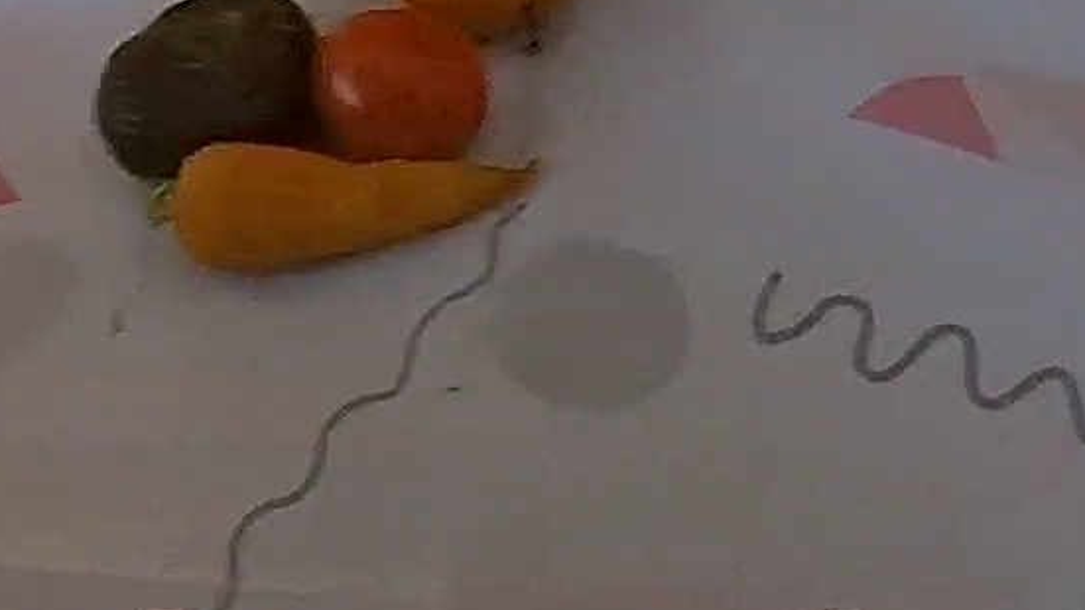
**If the photo were rotated 90 degrees clockwise, would the dark round fruit at 205,81 appear below or above the red tomato at 402,81?**
above

**After rotating the image 180 degrees, is the red tomato at 402,81 on the left or right of the dark round fruit at 205,81?**
left

